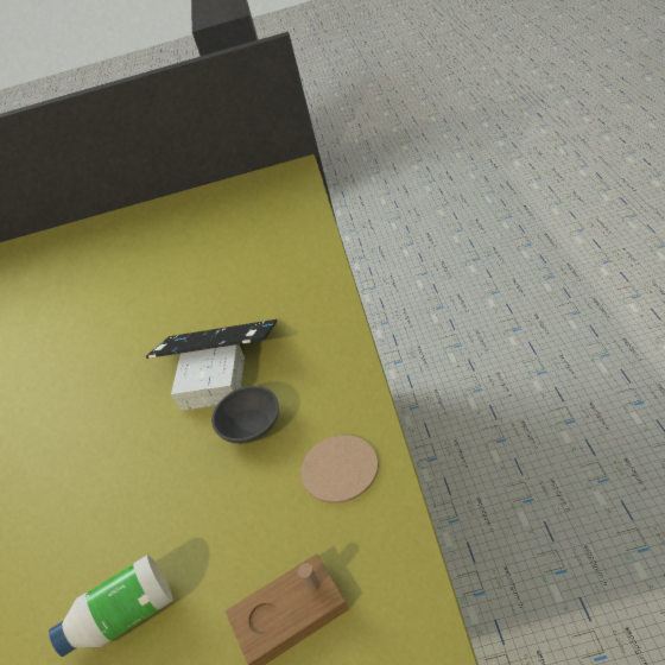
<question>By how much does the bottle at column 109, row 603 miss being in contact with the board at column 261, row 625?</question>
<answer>~6.0 centimeters</answer>
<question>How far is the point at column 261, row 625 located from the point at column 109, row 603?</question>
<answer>~14.9 centimeters</answer>
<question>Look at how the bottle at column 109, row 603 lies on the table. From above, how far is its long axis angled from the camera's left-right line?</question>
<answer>~30°</answer>
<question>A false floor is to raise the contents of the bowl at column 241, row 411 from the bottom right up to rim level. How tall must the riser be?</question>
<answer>~2.4 centimeters</answer>
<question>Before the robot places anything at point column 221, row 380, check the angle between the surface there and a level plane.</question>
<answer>~1°</answer>
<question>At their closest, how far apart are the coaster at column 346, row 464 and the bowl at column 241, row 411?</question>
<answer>~5.5 centimeters</answer>
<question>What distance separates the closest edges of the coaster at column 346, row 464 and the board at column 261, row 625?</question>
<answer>~6.8 centimeters</answer>
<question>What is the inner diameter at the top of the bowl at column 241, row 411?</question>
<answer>~7.9 centimeters</answer>
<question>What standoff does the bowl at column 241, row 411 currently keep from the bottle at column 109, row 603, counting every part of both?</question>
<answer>~15.7 centimeters</answer>
